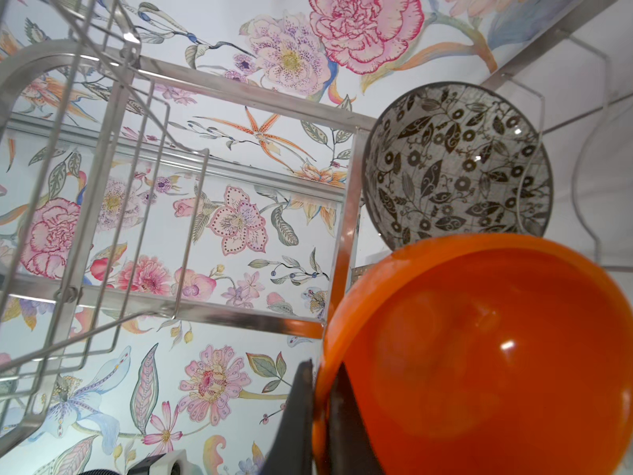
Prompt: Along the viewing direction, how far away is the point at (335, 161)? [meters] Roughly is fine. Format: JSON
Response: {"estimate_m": 0.58}

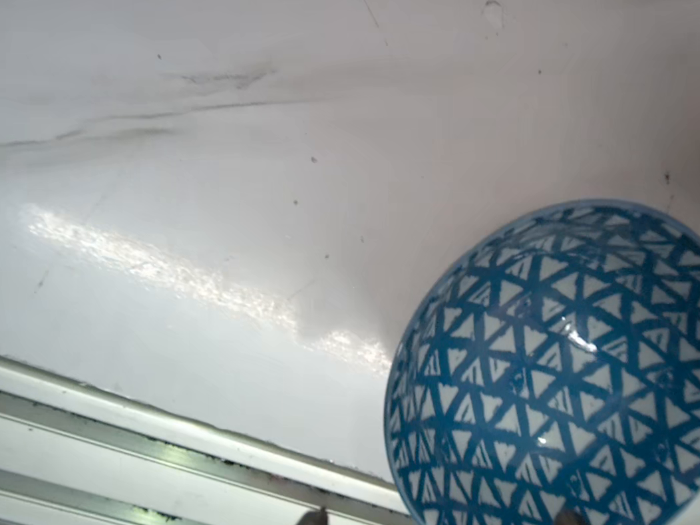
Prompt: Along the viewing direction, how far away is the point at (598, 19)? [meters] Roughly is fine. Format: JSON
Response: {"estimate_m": 0.15}

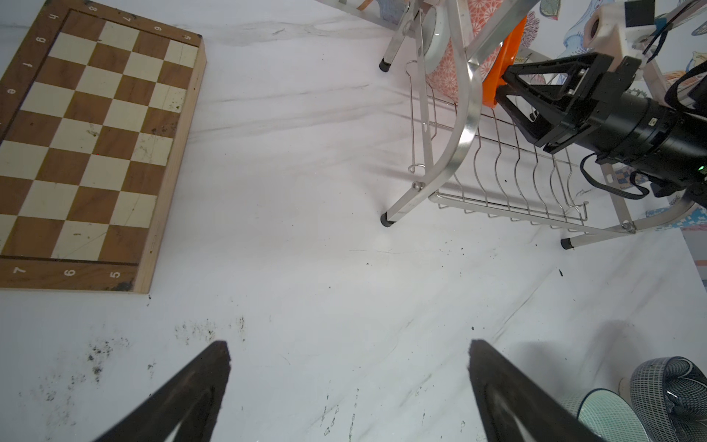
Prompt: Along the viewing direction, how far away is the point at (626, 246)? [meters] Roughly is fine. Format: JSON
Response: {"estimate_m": 0.44}

